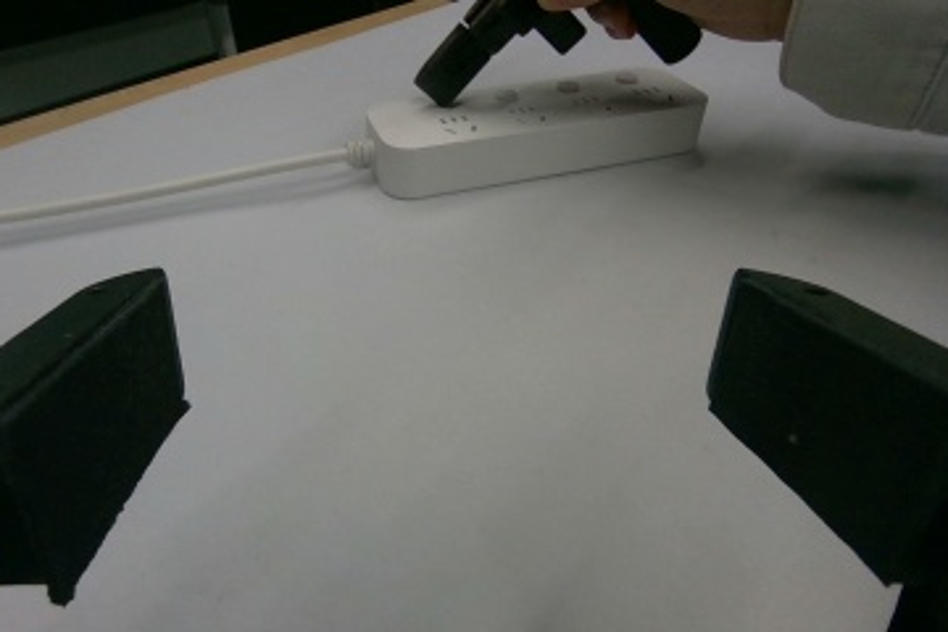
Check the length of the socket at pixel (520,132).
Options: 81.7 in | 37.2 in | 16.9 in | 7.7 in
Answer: 7.7 in
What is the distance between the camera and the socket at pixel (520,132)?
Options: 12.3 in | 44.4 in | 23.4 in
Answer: 12.3 in
